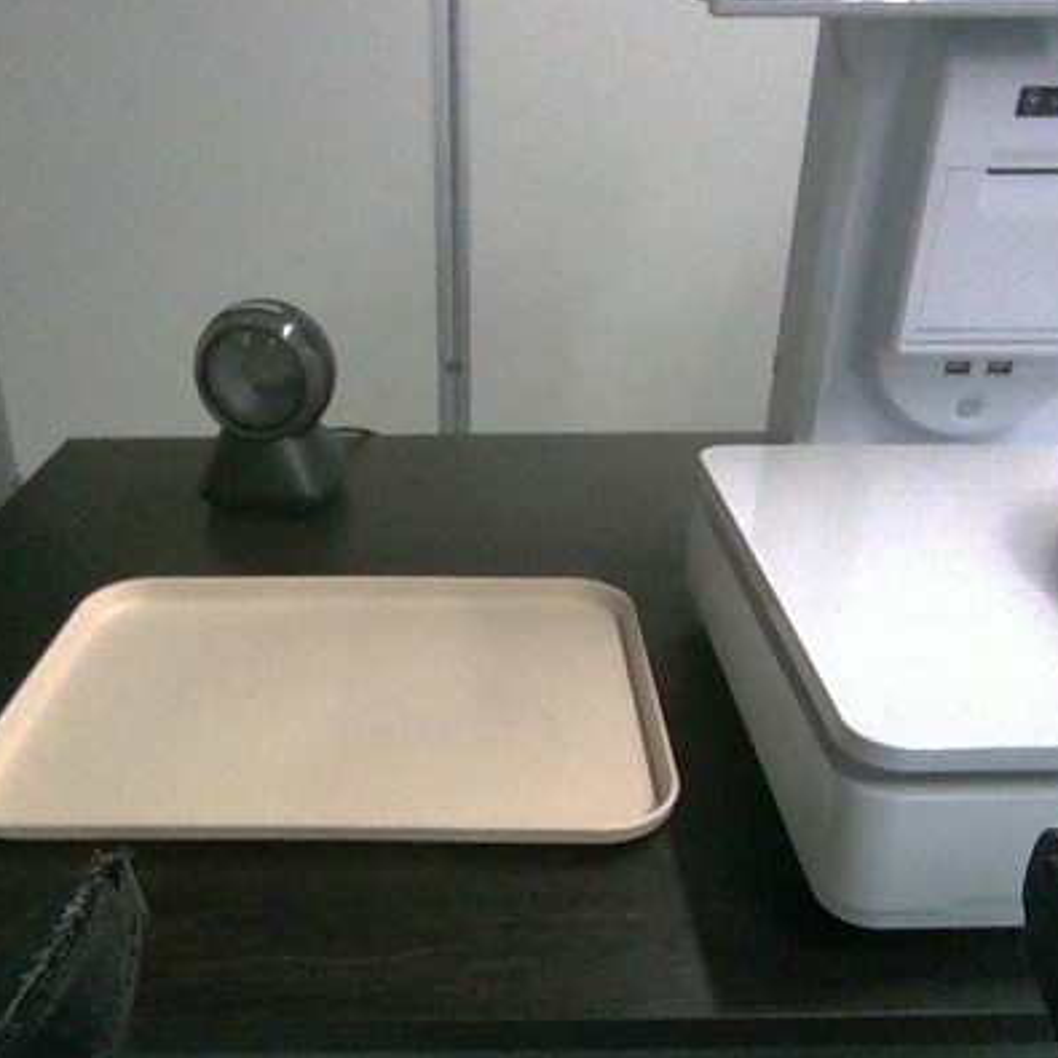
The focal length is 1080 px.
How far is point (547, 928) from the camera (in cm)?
39.2
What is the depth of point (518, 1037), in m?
0.35
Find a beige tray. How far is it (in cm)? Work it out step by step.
Position in the image: (196, 708)
Opposite edges: (10, 705), (660, 711)
Span in pixels = √((660 - 10)² + (711 - 705)²) = 650 px
Physical span ≈ 30.5 cm
Distance = focal length × physical span / span in pixels = 1080 × 30.5 / 650 = 50.7 cm
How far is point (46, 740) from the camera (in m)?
0.49
